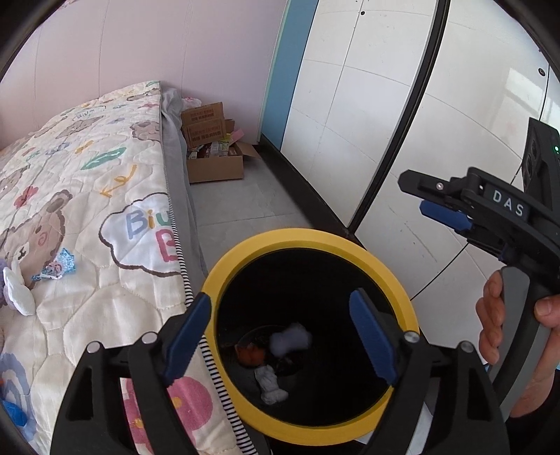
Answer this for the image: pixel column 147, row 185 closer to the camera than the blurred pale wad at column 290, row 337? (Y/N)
Y

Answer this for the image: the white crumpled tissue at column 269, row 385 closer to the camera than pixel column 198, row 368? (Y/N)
N

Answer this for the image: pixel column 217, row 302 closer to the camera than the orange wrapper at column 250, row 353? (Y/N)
Y

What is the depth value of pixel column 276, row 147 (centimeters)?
135.5 centimeters

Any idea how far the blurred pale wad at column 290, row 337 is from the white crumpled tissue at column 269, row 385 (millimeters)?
107 millimeters

